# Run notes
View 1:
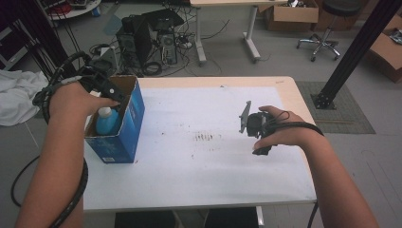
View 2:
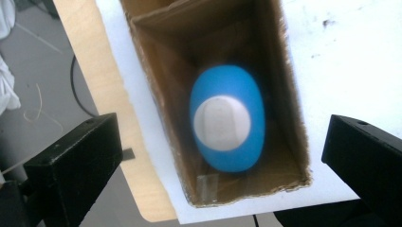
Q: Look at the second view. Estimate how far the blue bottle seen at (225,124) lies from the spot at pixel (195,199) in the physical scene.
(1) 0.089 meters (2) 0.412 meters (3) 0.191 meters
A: 1
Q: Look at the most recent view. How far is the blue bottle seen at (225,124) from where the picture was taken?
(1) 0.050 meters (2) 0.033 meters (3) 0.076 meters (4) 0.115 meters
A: 4
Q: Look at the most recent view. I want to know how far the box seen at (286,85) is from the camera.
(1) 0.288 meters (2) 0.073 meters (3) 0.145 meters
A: 3
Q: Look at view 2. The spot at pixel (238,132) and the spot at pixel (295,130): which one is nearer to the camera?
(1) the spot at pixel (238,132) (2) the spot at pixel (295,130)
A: 1
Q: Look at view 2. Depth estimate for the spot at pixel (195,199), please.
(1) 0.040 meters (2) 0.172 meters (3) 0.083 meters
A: 2
